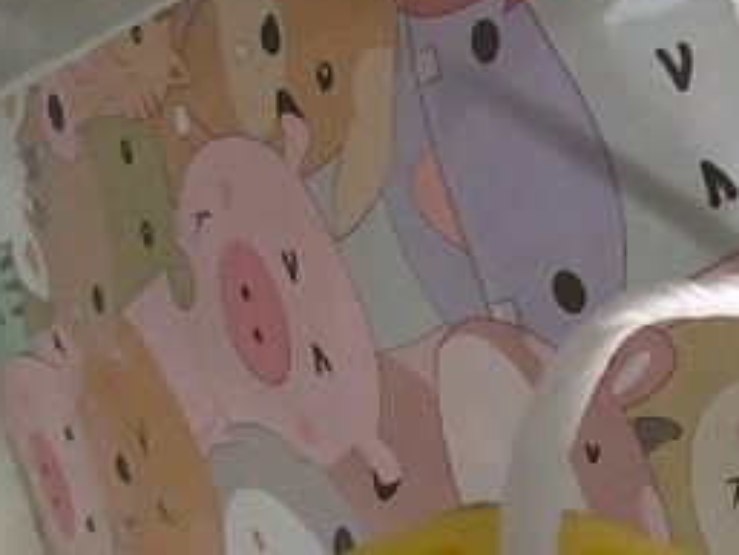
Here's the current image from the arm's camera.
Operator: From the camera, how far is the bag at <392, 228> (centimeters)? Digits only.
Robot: 18.8
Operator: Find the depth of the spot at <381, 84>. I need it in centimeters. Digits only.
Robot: 18.1
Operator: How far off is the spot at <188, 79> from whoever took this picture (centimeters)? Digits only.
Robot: 22.4
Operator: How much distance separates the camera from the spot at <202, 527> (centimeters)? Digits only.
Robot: 26.9
